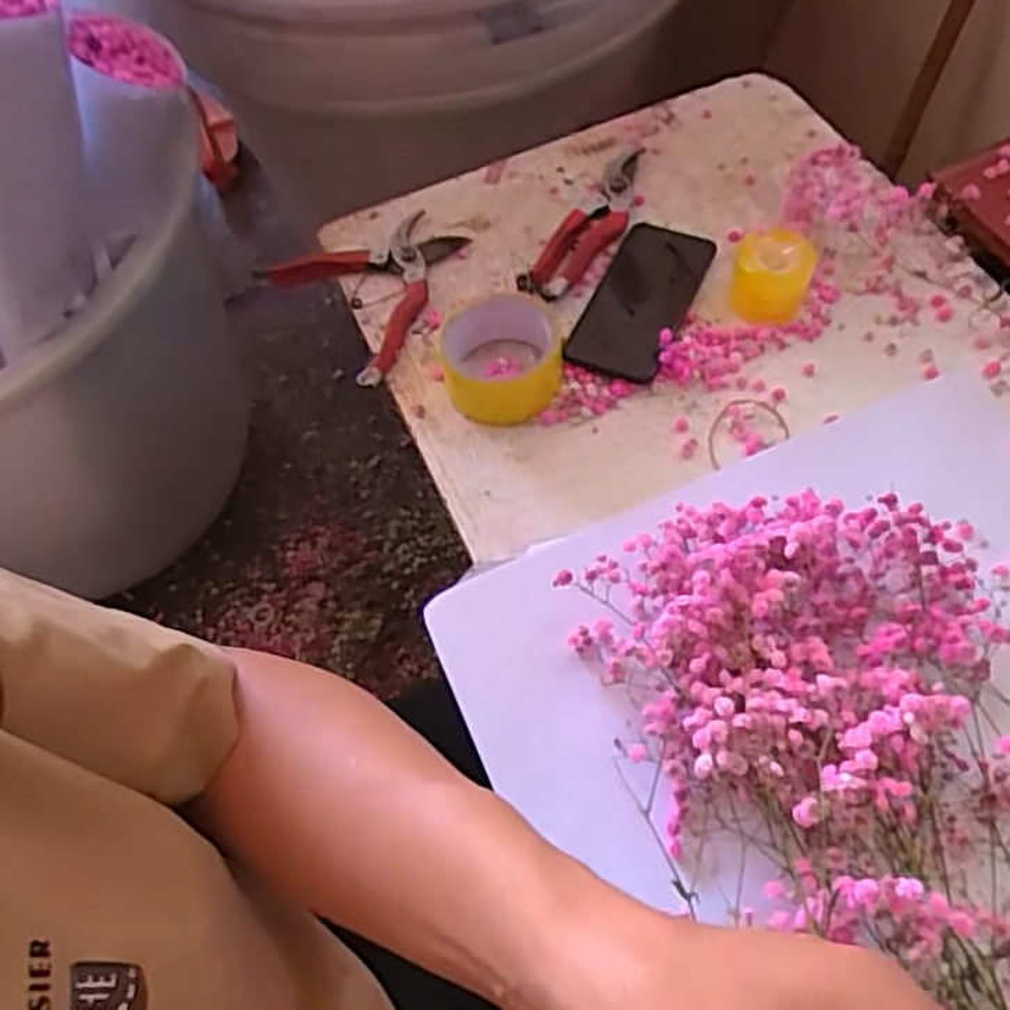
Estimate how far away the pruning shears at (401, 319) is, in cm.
71.1
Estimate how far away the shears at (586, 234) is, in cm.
72.9
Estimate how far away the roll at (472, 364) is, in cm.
64.1
